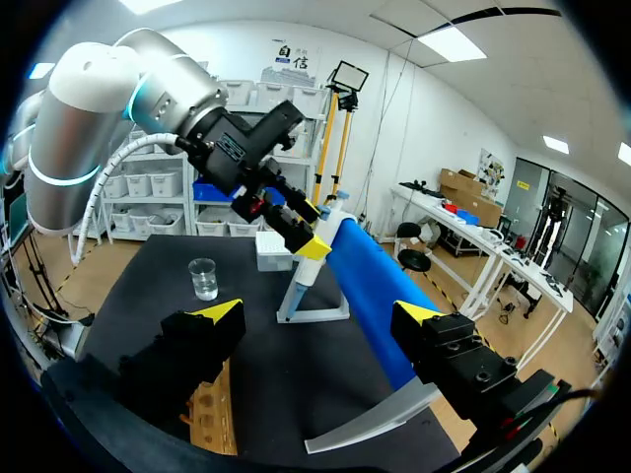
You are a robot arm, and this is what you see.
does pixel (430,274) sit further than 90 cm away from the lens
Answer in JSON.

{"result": true}

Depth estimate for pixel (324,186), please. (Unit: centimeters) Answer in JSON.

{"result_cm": 242.8}

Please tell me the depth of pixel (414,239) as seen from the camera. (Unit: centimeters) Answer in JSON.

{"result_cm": 215.9}

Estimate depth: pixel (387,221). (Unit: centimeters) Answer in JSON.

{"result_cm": 277.7}

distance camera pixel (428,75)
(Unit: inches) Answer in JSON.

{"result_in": 83.4}

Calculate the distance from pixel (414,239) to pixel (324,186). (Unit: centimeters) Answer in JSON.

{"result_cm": 120.8}

